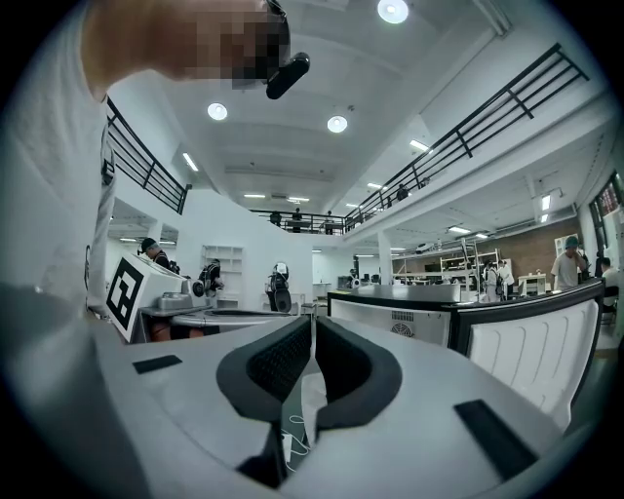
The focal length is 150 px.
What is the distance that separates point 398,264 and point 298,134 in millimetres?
4602

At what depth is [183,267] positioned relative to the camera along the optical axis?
10.659 ft

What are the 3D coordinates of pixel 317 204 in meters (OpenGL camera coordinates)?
(0.240, 2.082, -7.131)

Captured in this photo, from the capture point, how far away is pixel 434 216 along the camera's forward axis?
254.0 cm

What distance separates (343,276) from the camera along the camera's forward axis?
5660 mm

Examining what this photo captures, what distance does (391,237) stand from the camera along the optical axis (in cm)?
384.1

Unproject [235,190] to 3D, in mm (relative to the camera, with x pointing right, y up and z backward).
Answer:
(-3685, 2672, -6371)

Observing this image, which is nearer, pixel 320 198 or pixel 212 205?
pixel 212 205

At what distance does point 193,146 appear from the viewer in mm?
3478

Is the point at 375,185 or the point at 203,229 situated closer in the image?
the point at 203,229

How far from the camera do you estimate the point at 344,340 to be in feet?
0.231

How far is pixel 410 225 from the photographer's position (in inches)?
123.75

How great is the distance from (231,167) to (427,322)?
669.5 cm

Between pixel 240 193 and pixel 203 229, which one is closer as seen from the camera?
pixel 203 229

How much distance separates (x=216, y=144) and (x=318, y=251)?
5227 mm

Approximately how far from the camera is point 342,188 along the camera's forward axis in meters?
5.928

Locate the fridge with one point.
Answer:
(419, 313)

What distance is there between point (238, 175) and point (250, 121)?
273.3 cm
